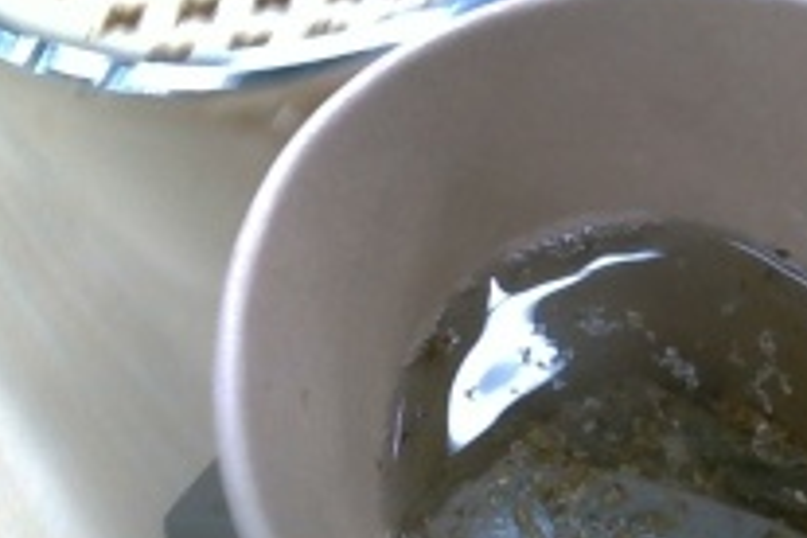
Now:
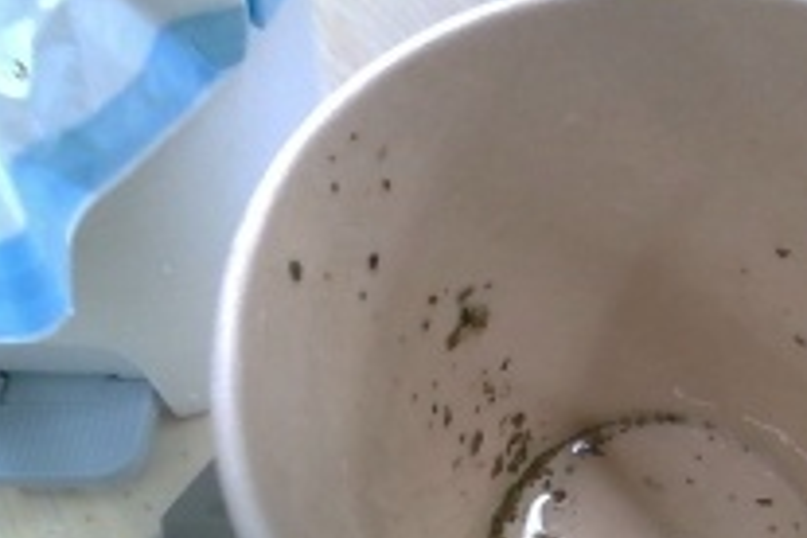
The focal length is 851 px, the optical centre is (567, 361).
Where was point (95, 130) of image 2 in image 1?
out of view
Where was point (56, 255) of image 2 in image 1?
out of view
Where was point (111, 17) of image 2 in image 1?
out of view
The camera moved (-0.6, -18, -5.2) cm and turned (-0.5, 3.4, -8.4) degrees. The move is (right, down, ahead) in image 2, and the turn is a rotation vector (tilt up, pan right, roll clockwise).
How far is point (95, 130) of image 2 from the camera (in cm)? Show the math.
Match in image 1: out of view, so can't triangulate
Depth by eye ≈ 16.0 cm
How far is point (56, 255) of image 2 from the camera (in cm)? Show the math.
Match in image 1: out of view, so can't triangulate
Depth by eye ≈ 15.3 cm
